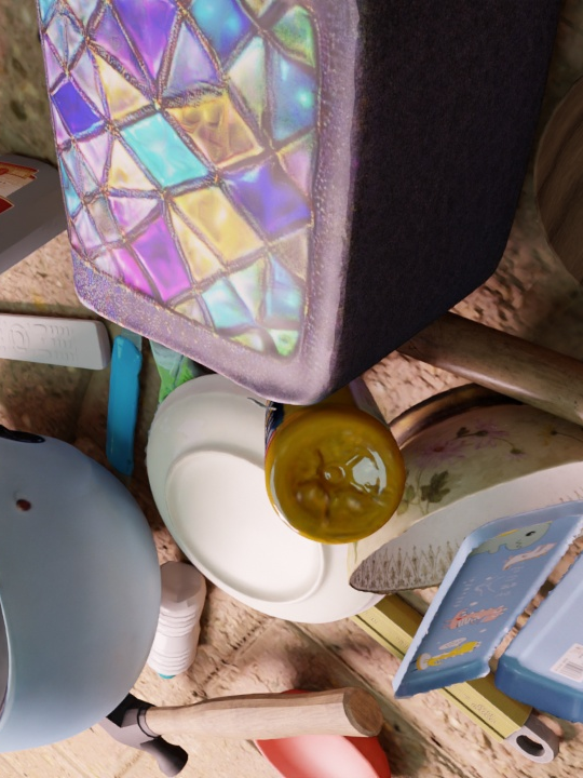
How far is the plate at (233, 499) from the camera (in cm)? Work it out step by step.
Edge pixels: (178, 386), (324, 623)
Physical size parallel to the image plane ≈ 17.1 cm
Size in the image = √((324 − 178)² + (623 − 386)²) = 278 px
Focal length ≈ 990 px
Depth = focal length × physical size ÷ size in the image = 990 × 17.1 ÷ 278 = 60.9 cm
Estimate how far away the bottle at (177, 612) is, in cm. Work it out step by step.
Edge pixels: (185, 563), (170, 678)
Physical size parallel to the image plane ≈ 9.3 cm
Size in the image = √((185 − 170)² + (678 − 563)²) = 116 px
Depth = focal length × physical size ÷ size in the image = 990 × 9.3 ÷ 116 = 79.4 cm
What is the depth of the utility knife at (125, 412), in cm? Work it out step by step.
Edge pixels: (129, 331), (117, 471)
Physical size parallel to the image plane ≈ 9.6 cm
Size in the image = √((129 − 117)² + (471 − 331)²) = 141 px
Depth = focal length × physical size ÷ size in the image = 990 × 9.6 ÷ 141 = 67.4 cm
